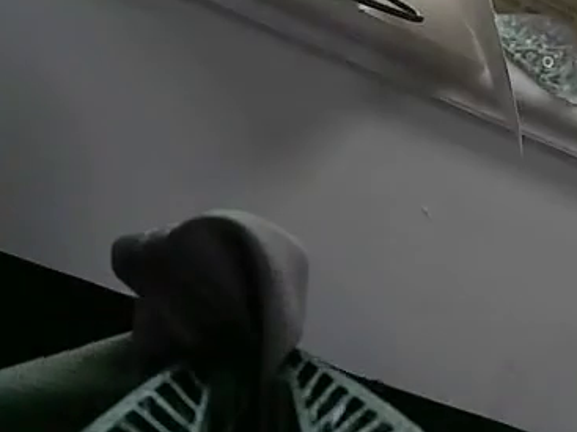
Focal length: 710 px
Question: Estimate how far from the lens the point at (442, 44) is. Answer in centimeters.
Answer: 36.9 cm.

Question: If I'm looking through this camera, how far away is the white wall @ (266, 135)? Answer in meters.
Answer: 0.414 m.

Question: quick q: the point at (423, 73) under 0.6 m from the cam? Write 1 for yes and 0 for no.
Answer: 1

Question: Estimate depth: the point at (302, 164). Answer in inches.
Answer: 16.7 in.

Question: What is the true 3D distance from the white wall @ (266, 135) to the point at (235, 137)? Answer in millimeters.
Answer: 19 mm.

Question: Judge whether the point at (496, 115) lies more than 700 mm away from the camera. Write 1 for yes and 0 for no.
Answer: 0

